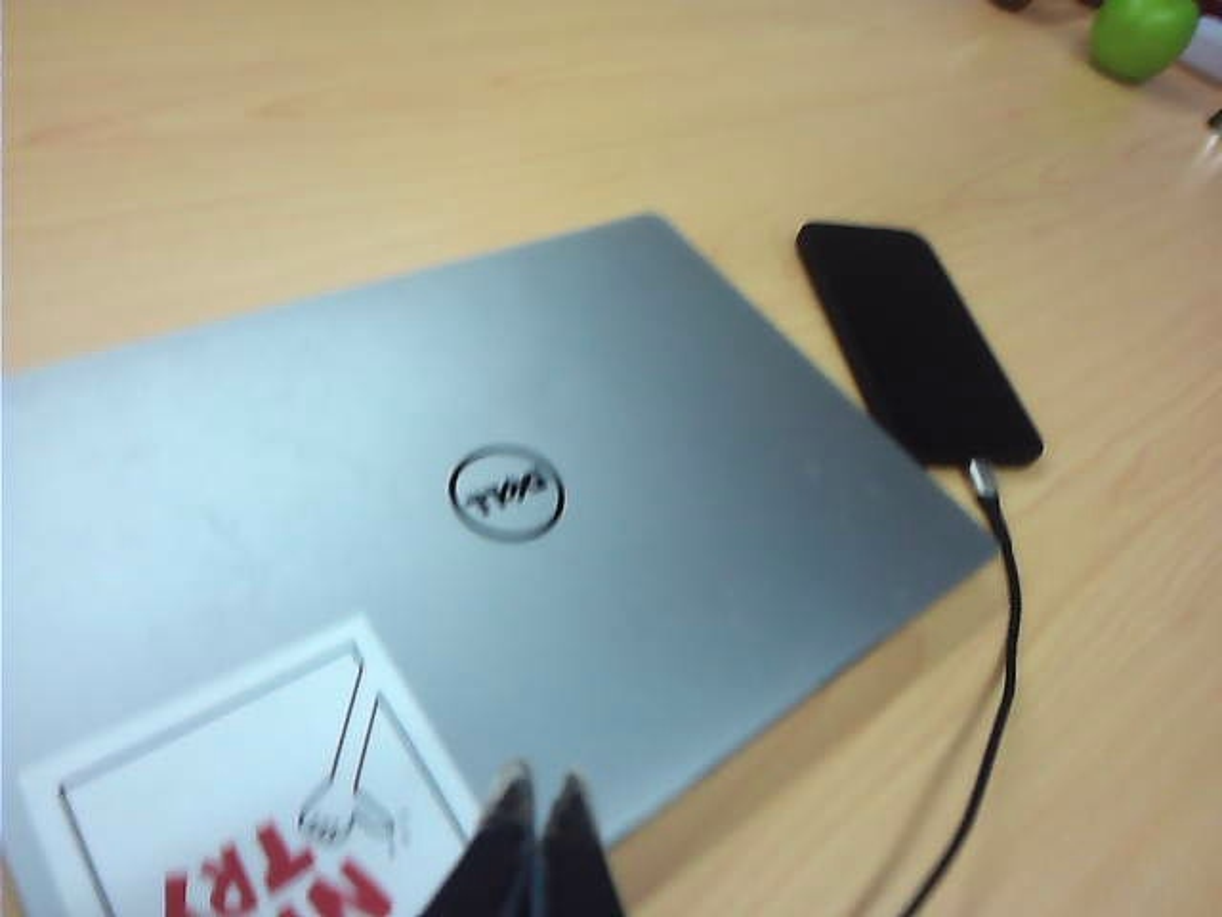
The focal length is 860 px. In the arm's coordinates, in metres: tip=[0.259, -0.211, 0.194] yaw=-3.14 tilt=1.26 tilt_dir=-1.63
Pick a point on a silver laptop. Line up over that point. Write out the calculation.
Silver laptop: at (613, 526)
Where the gripper would land: below the image
Offset right in the image: about 0.030 m
Offset up in the image: about 0.153 m
Image right, in the arm's axes = (cos(yaw), sin(yaw)) = (cos(-3.14), sin(-3.14)) = (-1.000, -0.002)
Image up, in the arm's axes = (-sin(yaw), cos(yaw)) = (0.002, -1.000)
Move = offset right * image right + offset up * image up = 0.030 * (-1.000, -0.002) + 0.153 * (0.002, -1.000) = (-0.030, -0.153) m
Target = tip + move = (0.259, -0.211) + (-0.030, -0.153) = (0.229, -0.364) m
Distance to move = sqrt((-0.030)^2 + (-0.153)^2) = 0.156 m
Already lined up (within 0.02 m)? 0.156 >= 0.02, so no
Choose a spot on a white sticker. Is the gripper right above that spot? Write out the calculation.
White sticker: at (294, 791)
Where the gripper would land: below the image
Offset right in the image: about -0.051 m
Offset up in the image: about 0.053 m
Image right, in the arm's axes = (cos(yaw), sin(yaw)) = (cos(-3.14), sin(-3.14)) = (-1.000, -0.002)
Image up, in the arm's axes = (-sin(yaw), cos(yaw)) = (0.002, -1.000)
Move = offset right * image right + offset up * image up = -0.051 * (-1.000, -0.002) + 0.053 * (0.002, -1.000) = (0.051, -0.053) m
Target = tip + move = (0.259, -0.211) + (0.051, -0.053) = (0.310, -0.264) m
Distance to move = sqrt(0.051^2 + (-0.053)^2) = 0.074 m
Lined up (within 0.02 m)? 0.074 >= 0.02, so no
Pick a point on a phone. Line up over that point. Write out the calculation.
Phone: at (936, 386)
Where the gripper would land: below the image
Offset right in the image: about 0.184 m
Offset up in the image: about 0.273 m
Image right, in the arm's axes = (cos(yaw), sin(yaw)) = (cos(-3.14), sin(-3.14)) = (-1.000, -0.002)
Image up, in the arm's axes = (-sin(yaw), cos(yaw)) = (0.002, -1.000)
Move = offset right * image right + offset up * image up = 0.184 * (-1.000, -0.002) + 0.273 * (0.002, -1.000) = (-0.183, -0.273) m
Target = tip + move = (0.259, -0.211) + (-0.183, -0.273) = (0.076, -0.484) m
Distance to move = sqrt((-0.183)^2 + (-0.273)^2) = 0.329 m
Already lined up (within 0.02 m)? 0.329 >= 0.02, so no
